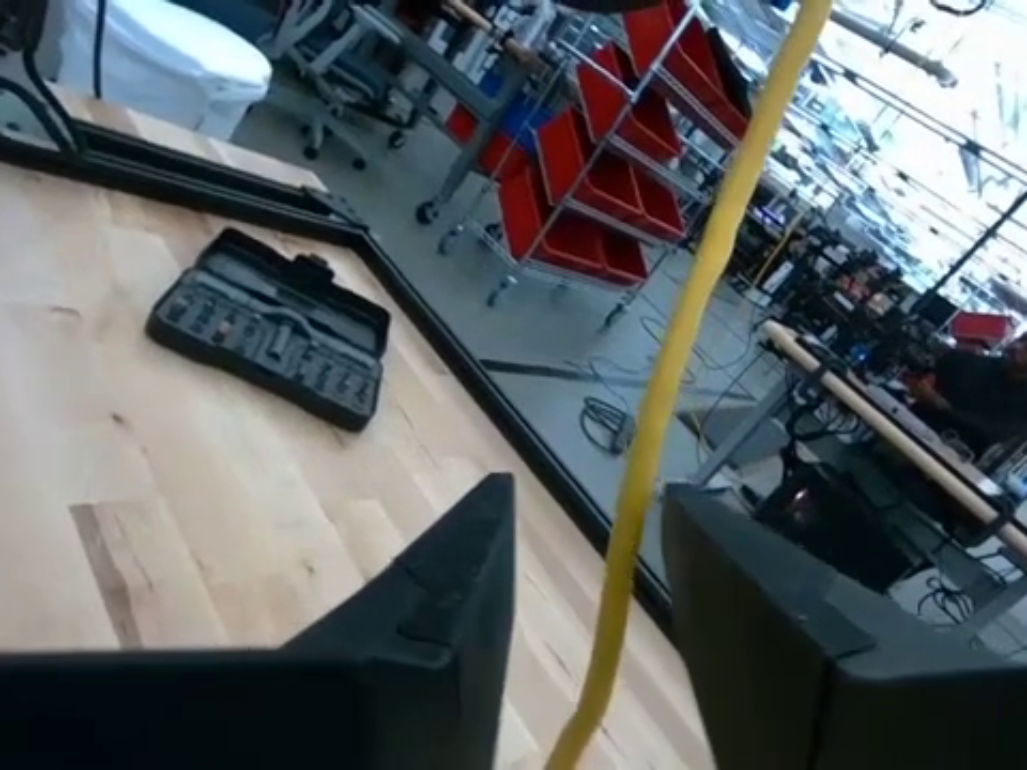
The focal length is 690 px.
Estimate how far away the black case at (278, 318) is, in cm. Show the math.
True size ≈ 15.2 cm
Endpoints: (183, 275), (379, 365)
Size in the image = √((379 − 183)² + (365 − 275)²) = 216 px
Distance = focal length × true size / size in the image = 690 × 15.2 / 216 = 48.6 cm
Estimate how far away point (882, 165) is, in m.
4.281
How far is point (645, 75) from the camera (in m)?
2.863
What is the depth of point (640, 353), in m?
4.011
